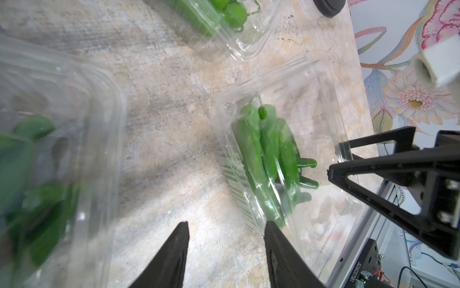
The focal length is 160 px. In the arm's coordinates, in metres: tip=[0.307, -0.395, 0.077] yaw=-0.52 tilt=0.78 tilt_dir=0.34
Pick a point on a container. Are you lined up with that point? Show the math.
Container: pixel (63, 106)
Where the gripper would land if lowered straight down: (190, 205)
Offset right in the image ≈ -0.089 m
Offset up in the image ≈ 0.073 m
Image right, in the arm's axes = (cos(yaw), sin(yaw)) = (cos(-0.52), sin(-0.52)) = (0.868, -0.497)
Image up, in the arm's axes = (-sin(yaw), cos(yaw)) = (0.497, 0.868)
Move = offset right × image right + offset up × image up = -0.089 × (0.868, -0.497) + 0.073 × (0.497, 0.868) = (-0.041, 0.108) m
Target = tip + move = (0.307, -0.395) + (-0.041, 0.108) = (0.266, -0.287) m
Distance to move = √((-0.041)² + 0.108²) = 0.116 m
Lined up (within 0.02 m)? 0.116 ≥ 0.02, so no
